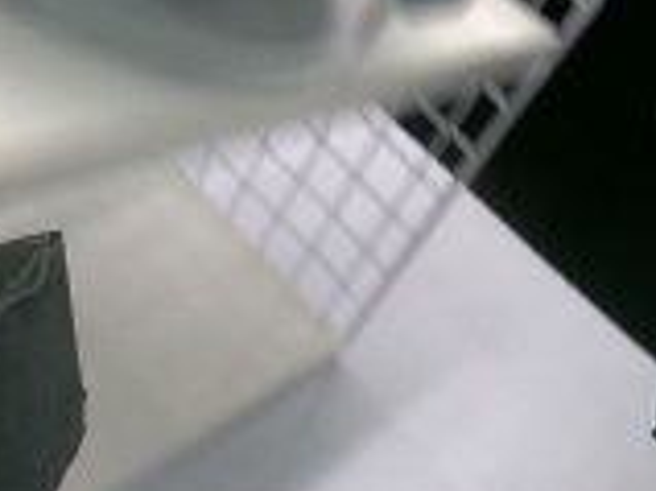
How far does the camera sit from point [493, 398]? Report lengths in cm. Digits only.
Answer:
50.6
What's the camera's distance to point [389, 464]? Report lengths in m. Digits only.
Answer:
0.433
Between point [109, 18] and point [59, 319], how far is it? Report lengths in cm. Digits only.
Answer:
11.7
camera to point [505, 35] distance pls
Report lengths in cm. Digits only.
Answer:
32.3
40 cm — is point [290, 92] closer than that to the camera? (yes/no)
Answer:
Yes.
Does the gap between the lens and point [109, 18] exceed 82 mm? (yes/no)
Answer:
Yes.
